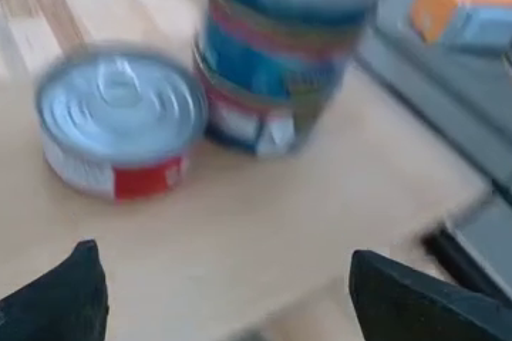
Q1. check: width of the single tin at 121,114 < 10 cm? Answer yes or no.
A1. Yes

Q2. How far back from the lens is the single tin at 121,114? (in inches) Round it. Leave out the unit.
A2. 9

